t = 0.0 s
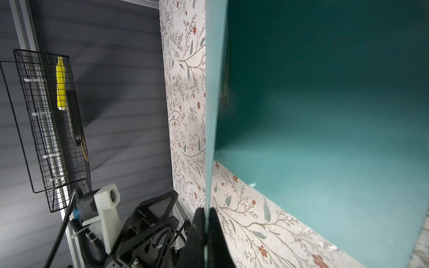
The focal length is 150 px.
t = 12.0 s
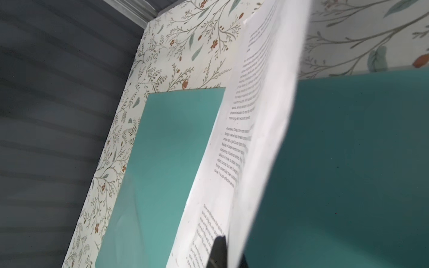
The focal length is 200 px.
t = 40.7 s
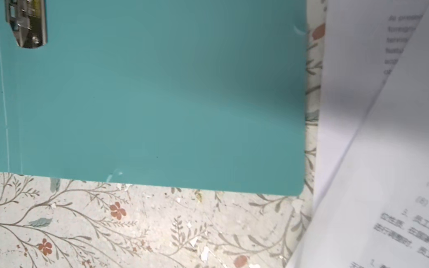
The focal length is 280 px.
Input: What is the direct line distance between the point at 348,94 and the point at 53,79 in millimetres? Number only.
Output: 218
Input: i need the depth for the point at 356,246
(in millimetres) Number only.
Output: 183
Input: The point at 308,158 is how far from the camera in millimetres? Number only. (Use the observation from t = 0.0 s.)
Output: 149
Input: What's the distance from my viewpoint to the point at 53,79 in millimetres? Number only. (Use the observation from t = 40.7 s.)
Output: 218
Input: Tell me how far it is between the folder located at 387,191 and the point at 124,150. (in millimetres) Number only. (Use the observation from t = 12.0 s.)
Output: 422
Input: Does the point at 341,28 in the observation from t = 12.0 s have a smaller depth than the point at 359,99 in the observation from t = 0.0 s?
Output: No
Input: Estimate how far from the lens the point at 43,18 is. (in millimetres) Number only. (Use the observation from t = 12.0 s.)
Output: 464
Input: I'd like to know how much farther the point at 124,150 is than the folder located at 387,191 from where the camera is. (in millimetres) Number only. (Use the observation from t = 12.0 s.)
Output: 309
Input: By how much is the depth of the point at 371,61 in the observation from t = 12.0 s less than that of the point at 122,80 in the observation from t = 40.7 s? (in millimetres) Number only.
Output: 60
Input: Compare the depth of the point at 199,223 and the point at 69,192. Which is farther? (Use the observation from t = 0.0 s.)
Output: point at 69,192
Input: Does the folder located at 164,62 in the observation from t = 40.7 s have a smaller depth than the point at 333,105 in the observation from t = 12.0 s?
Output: No
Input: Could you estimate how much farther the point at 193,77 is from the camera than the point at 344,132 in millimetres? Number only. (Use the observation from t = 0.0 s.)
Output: 234
